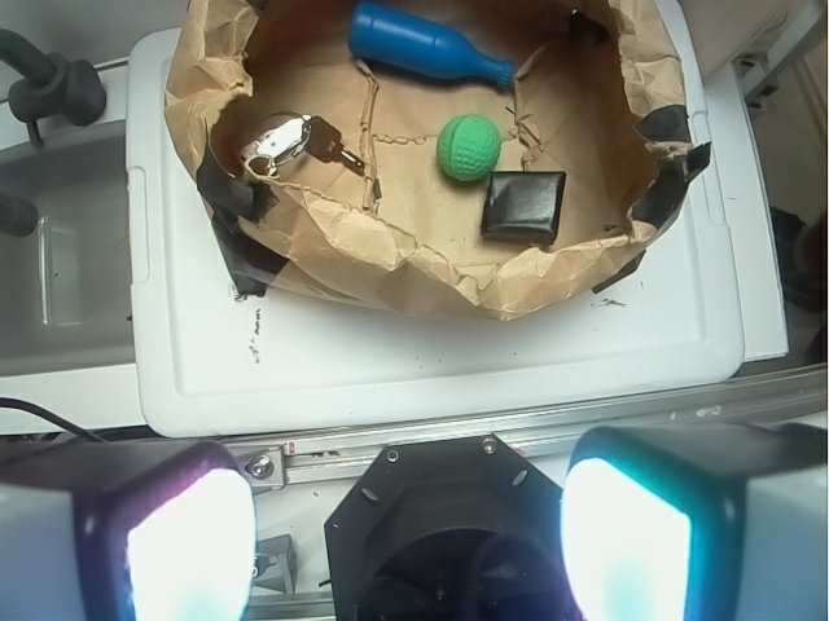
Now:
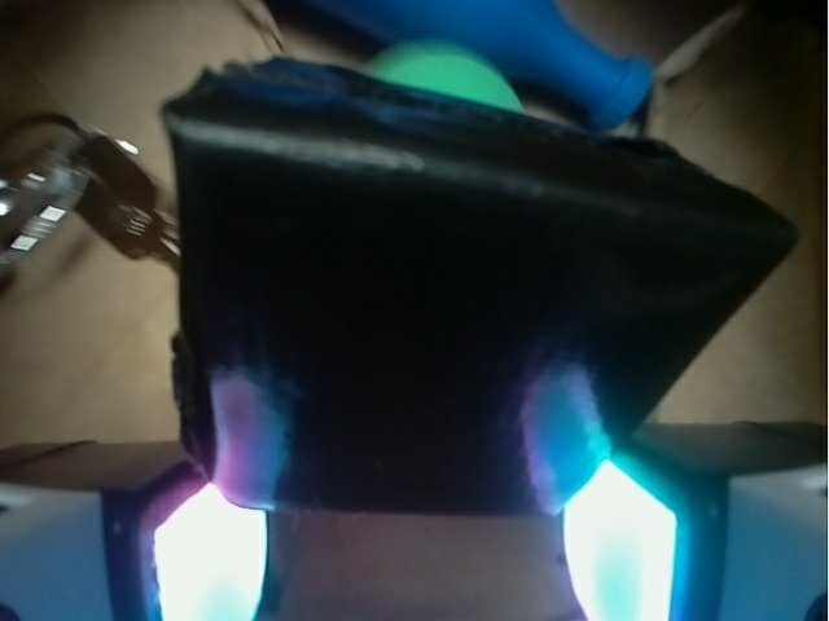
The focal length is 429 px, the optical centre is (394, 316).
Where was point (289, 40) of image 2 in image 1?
[376, 78]
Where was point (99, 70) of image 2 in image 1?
[303, 93]
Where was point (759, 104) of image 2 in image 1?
[567, 81]
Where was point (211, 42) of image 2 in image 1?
[347, 81]
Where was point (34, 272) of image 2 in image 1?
[287, 170]
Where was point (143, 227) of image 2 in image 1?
[331, 148]
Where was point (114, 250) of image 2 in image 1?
[318, 160]
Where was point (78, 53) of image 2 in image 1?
[292, 86]
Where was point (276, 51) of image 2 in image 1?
[372, 84]
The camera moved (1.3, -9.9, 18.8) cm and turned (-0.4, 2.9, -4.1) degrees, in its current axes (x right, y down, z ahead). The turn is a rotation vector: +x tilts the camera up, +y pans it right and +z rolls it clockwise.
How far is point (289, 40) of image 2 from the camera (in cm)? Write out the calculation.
In image 1: (376, 78)
Lens distortion: too large to triangulate
Depth by eye ≈ 11.2 cm
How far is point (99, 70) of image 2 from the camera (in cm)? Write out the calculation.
In image 1: (303, 93)
Lens distortion: too large to triangulate
Depth by eye ≈ 10.9 cm
